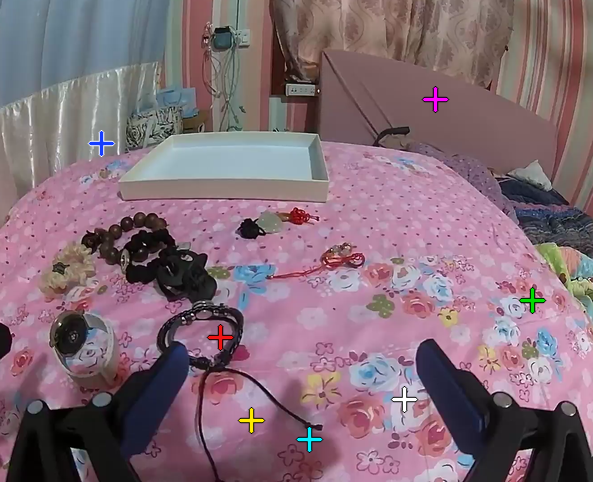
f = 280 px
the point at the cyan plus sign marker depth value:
14.7cm
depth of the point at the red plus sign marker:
21.0cm
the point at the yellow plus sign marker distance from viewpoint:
15.6cm
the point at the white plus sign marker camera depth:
17.0cm
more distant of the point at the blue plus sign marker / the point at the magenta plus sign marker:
the point at the magenta plus sign marker
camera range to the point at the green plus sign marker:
25.0cm
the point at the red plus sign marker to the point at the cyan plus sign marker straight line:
10.7cm
